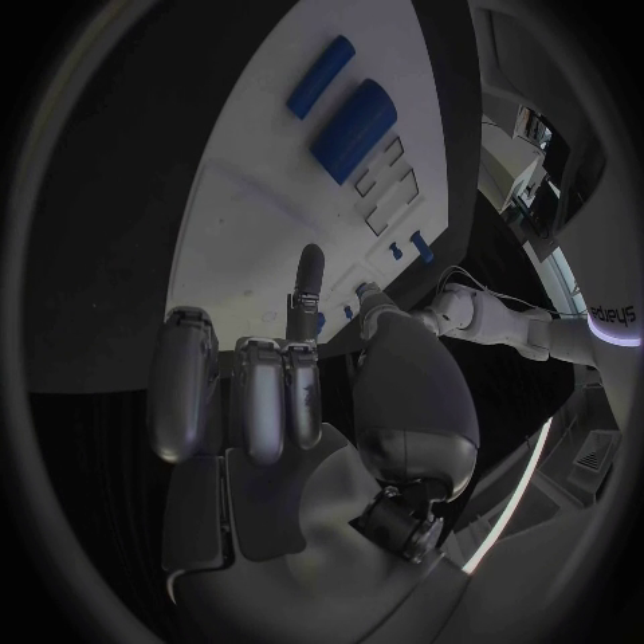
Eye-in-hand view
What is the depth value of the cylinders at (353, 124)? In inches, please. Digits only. 3.4
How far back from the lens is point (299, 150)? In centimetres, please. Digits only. 11.1
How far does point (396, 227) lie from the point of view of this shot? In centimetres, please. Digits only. 22.5
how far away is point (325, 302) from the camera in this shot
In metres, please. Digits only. 0.302
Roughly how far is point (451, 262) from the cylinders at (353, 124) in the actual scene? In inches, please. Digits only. 22.9
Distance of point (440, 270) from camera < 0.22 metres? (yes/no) No.
